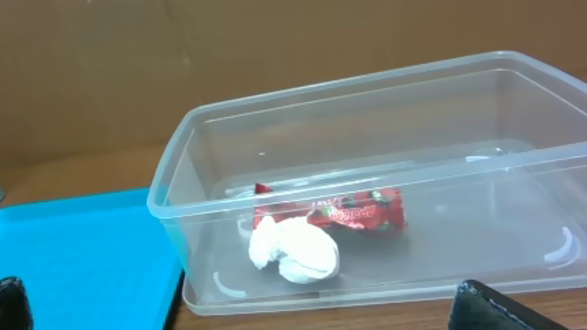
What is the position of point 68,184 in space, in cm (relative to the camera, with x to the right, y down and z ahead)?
(-31.1, 2.7, 57.8)

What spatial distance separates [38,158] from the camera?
0.660 m

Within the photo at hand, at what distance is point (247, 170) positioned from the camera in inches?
18.68

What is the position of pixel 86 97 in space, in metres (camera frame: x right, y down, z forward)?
(-0.302, -0.099, 0.607)

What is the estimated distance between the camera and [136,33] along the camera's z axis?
0.561 metres

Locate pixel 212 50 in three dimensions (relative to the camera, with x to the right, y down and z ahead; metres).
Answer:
(-0.109, -0.153, 0.577)

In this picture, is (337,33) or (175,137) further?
(337,33)

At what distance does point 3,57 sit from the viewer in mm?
573

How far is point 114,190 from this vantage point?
54.1 cm

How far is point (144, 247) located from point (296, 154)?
18.1cm

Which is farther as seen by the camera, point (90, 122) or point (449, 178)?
point (90, 122)

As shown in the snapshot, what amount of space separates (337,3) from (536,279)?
14.77 inches

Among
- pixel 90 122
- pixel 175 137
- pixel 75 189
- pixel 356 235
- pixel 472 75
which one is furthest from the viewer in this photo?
pixel 90 122

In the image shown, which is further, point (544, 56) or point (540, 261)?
point (544, 56)

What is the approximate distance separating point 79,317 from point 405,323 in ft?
0.839

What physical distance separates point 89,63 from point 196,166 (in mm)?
294

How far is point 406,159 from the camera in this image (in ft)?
1.554

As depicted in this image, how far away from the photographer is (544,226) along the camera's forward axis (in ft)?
1.055

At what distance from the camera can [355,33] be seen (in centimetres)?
57.1

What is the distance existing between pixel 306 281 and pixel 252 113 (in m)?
0.181

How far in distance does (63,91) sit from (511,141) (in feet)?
1.869

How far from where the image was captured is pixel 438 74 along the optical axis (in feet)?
1.423

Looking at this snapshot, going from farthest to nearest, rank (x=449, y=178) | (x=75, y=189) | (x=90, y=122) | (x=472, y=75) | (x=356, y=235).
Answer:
1. (x=90, y=122)
2. (x=75, y=189)
3. (x=472, y=75)
4. (x=356, y=235)
5. (x=449, y=178)
